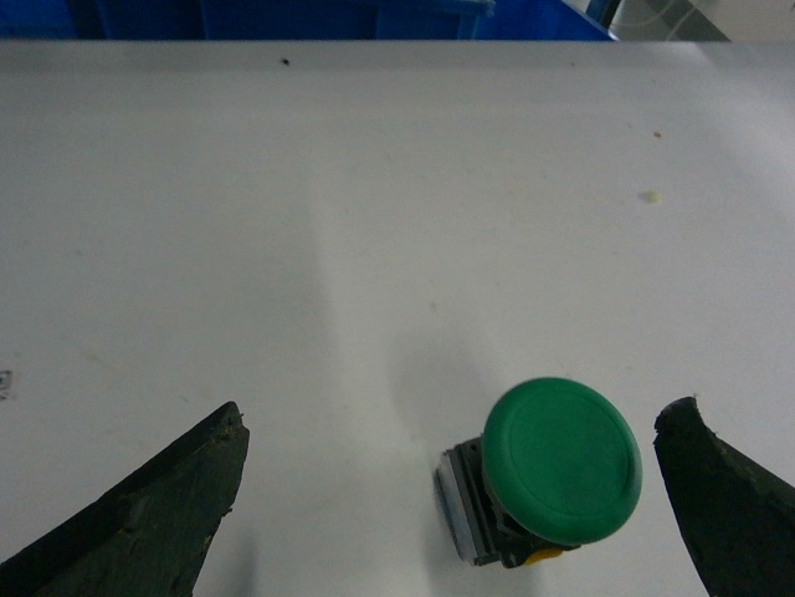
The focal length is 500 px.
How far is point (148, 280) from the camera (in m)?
0.220
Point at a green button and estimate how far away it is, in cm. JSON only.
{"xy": [562, 457], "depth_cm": 11.4}
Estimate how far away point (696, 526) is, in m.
0.088
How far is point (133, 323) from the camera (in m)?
0.207
